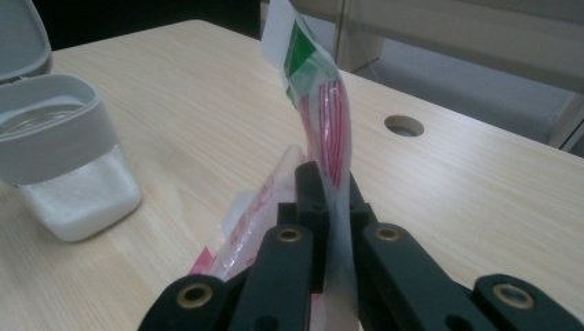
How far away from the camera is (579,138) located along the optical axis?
127.9 cm

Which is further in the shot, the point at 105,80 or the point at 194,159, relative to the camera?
the point at 105,80

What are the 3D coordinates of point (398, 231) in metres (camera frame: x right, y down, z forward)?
(0.026, 0.016, 0.072)

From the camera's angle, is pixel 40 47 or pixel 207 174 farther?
pixel 207 174

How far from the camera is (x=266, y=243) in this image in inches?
2.69

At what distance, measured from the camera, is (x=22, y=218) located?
0.254 metres

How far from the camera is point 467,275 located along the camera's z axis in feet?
0.759

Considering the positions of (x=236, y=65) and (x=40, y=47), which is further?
(x=236, y=65)

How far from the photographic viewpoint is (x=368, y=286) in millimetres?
68

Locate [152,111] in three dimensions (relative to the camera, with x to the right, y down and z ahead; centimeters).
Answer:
(-18.3, -7.2, 39.2)

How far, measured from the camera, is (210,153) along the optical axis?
330 mm

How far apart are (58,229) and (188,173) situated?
11.4cm

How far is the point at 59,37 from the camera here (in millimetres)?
801

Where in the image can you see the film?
(324, 104)

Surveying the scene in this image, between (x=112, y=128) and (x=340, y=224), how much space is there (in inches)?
8.09

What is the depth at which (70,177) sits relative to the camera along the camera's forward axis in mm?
204

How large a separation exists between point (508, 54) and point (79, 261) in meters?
1.630

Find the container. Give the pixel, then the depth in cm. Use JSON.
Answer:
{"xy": [62, 159], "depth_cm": 19.1}

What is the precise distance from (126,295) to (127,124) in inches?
9.02
